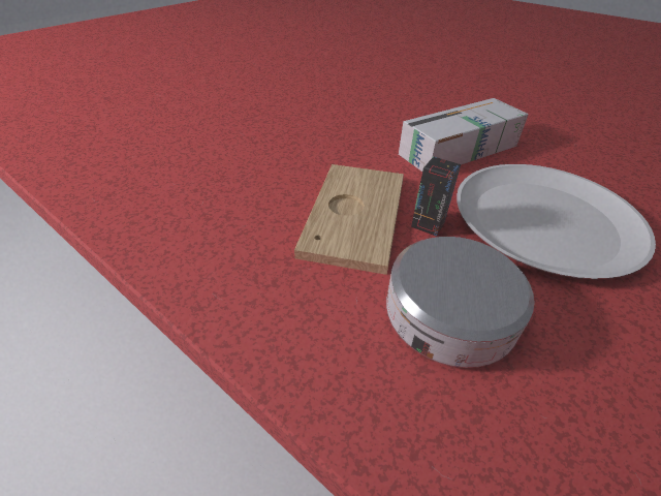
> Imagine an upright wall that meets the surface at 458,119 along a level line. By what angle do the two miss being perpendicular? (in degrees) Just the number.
0
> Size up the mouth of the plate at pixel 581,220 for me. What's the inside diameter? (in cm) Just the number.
14.6
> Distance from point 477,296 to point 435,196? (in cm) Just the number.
9.7
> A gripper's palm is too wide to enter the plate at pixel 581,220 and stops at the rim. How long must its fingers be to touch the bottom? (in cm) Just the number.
1.0
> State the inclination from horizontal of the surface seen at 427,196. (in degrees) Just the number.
90
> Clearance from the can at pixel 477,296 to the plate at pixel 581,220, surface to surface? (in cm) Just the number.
2.4
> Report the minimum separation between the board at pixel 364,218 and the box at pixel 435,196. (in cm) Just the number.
1.3
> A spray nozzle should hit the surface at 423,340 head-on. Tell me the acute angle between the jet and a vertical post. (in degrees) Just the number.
90
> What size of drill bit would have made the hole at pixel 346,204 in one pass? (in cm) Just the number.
3.0
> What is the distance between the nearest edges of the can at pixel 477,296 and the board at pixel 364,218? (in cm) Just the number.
0.9
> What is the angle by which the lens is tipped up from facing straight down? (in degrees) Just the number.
47
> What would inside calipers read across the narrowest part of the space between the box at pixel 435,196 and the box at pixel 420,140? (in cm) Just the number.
6.5
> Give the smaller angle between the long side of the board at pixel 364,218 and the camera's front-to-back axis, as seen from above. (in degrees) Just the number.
12
